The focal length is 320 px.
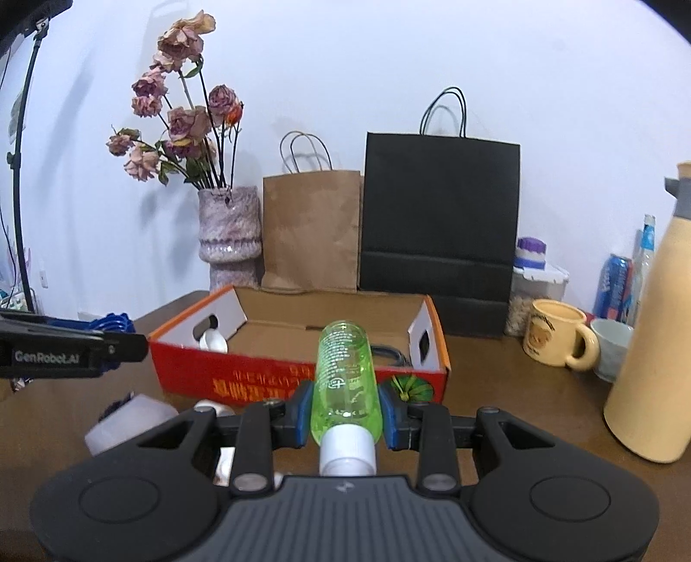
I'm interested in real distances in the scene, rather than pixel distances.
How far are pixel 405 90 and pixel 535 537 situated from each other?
66.5 cm

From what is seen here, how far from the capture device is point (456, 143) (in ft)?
1.414

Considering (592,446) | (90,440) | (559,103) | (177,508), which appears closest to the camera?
(177,508)

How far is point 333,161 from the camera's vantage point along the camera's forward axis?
59.1 cm

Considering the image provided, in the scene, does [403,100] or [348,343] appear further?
[403,100]

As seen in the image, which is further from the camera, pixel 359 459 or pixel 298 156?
pixel 298 156

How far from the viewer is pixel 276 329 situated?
0.529 metres

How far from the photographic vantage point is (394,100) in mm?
519

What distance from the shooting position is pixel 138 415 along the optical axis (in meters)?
0.239

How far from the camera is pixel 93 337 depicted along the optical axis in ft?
0.378

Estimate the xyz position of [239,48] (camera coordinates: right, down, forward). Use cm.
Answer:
(-25.5, -62.0, 53.1)

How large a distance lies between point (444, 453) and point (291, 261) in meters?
0.575

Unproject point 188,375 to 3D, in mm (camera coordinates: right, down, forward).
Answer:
(-178, 71, 324)

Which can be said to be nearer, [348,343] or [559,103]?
[348,343]

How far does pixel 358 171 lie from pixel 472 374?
0.395 meters

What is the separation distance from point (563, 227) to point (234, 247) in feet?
2.139

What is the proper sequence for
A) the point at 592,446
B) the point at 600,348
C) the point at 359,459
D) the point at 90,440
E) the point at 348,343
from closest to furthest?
the point at 359,459 → the point at 348,343 → the point at 90,440 → the point at 592,446 → the point at 600,348

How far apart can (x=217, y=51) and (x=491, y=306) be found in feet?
2.756

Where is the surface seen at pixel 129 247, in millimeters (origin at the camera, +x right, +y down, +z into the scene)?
(-665, -199, 803)

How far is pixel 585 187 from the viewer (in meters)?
0.474

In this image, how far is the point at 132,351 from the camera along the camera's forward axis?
0.149 meters

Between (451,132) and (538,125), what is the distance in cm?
18.4

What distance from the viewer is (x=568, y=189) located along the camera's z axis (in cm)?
48.8
